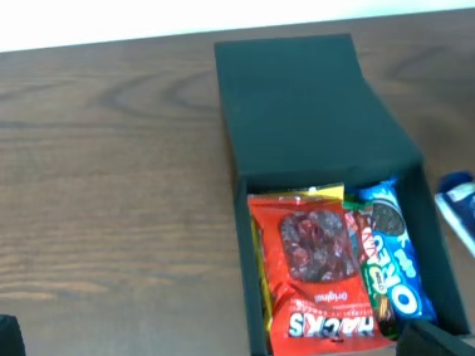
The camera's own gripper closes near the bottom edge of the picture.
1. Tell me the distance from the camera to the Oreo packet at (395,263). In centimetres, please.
42.8
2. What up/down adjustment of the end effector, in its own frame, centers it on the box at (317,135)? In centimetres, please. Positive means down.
7.3
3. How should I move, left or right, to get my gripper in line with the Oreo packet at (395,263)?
right
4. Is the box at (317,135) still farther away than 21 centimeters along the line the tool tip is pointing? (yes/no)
Yes.
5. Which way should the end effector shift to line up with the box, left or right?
right
